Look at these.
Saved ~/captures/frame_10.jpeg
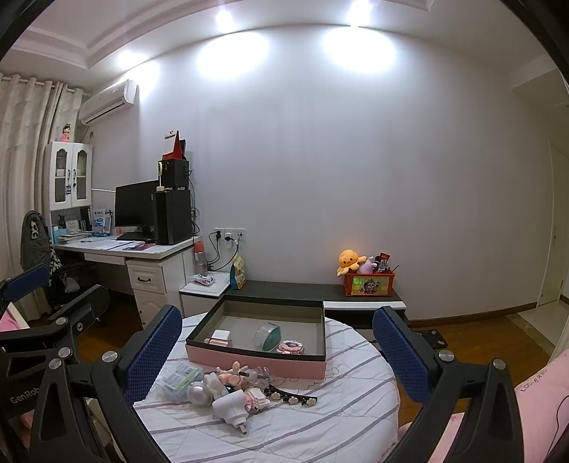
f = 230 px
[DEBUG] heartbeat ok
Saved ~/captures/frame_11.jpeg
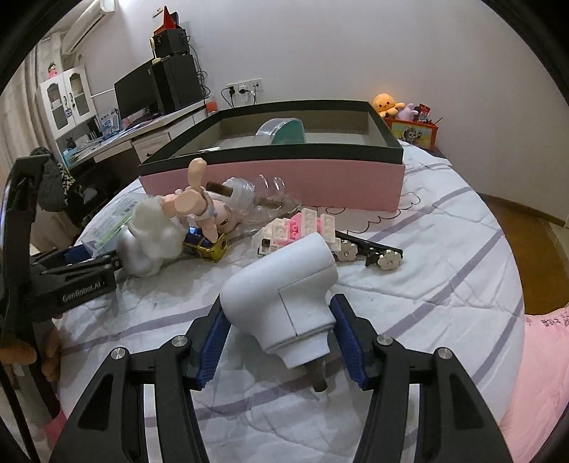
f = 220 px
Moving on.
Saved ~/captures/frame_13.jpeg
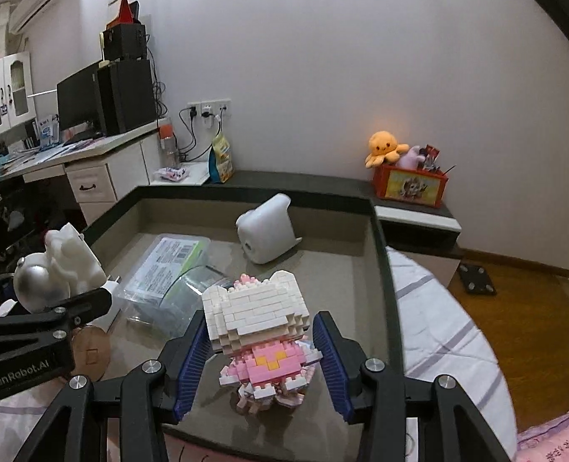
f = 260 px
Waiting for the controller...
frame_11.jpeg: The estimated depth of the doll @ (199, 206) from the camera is 13cm.
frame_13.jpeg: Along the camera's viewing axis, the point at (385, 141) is 100cm out.
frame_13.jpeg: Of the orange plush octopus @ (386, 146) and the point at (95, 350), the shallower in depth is the point at (95, 350).
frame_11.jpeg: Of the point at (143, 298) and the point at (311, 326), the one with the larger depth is the point at (143, 298).
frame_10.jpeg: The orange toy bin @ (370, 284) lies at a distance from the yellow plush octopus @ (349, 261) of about 21cm.
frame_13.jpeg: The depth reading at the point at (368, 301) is 19cm.
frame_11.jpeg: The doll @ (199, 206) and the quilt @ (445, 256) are 18cm apart.
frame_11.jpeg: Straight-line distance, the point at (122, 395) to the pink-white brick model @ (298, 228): 11cm.
